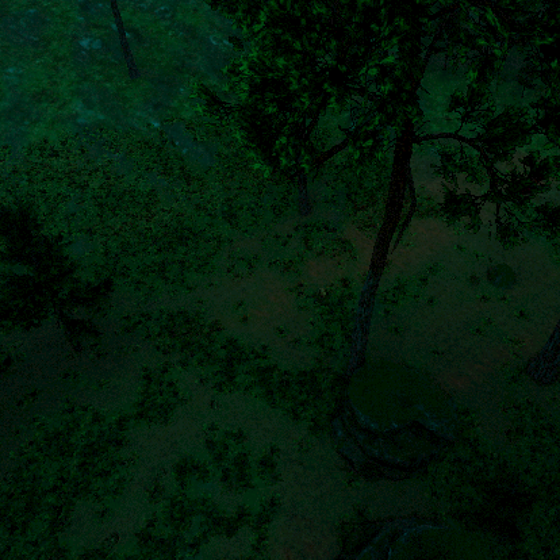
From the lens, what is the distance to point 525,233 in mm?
28210

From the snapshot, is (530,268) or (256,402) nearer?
(256,402)

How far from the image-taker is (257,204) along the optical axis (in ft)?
105

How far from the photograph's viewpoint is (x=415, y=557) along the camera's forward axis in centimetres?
1349

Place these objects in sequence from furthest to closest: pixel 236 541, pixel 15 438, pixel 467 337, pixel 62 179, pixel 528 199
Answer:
pixel 62 179 → pixel 467 337 → pixel 15 438 → pixel 236 541 → pixel 528 199

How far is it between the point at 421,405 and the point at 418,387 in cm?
100

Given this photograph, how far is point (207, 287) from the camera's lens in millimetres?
27676

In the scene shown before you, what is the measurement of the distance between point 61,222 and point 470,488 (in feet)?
95.0

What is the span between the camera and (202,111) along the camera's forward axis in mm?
8801

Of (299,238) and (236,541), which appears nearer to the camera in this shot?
(236,541)

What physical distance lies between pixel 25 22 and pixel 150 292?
105ft

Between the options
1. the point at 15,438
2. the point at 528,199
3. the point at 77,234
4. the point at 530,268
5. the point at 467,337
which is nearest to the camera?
the point at 528,199

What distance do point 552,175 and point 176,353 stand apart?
19.5 metres

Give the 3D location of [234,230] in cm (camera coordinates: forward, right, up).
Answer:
(3107, -306, 346)

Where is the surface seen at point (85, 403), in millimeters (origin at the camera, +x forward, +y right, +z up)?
(21555, -9140, -5929)

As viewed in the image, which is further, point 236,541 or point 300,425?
point 300,425

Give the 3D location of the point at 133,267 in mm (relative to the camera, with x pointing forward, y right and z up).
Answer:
(28987, -9326, 801)

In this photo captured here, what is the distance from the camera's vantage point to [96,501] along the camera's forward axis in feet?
60.6

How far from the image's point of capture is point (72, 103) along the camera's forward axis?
36.5 metres

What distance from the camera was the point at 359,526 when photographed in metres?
17.0

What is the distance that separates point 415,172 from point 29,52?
3488cm

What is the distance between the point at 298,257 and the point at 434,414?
516 inches

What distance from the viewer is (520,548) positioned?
1566 cm
